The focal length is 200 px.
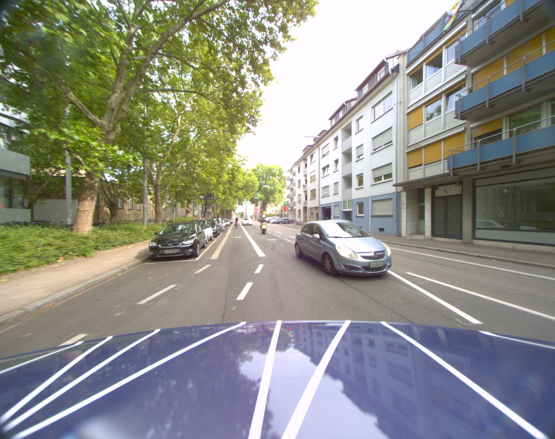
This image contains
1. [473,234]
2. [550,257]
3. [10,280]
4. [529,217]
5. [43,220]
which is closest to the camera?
[10,280]

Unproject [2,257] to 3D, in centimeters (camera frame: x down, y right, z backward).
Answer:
(98, -714, -536)

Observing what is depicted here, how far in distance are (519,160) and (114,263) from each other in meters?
15.6

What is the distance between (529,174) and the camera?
827 cm

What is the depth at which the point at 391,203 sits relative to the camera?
15.8 metres

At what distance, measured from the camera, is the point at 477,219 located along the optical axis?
10297 mm

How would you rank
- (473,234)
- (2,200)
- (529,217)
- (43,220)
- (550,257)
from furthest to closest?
(43,220), (2,200), (529,217), (473,234), (550,257)

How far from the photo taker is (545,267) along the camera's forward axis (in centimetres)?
643

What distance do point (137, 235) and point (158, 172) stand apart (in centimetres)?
1084

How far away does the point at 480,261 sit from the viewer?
26.0 feet

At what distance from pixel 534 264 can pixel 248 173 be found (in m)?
46.9

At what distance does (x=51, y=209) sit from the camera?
86.9ft

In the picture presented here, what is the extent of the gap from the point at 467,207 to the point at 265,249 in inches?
425

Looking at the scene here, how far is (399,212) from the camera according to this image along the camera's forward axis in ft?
48.7

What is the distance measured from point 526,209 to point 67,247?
2140 centimetres

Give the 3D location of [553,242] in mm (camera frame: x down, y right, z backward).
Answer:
(883, 10603, -7666)

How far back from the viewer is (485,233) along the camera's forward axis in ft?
32.1

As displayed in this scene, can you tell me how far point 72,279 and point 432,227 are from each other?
16653 mm

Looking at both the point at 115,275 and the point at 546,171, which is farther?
the point at 546,171

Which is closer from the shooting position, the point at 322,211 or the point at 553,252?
the point at 553,252

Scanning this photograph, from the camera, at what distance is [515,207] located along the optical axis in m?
10.8

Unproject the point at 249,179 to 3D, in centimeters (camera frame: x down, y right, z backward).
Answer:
(-838, -587, -4248)
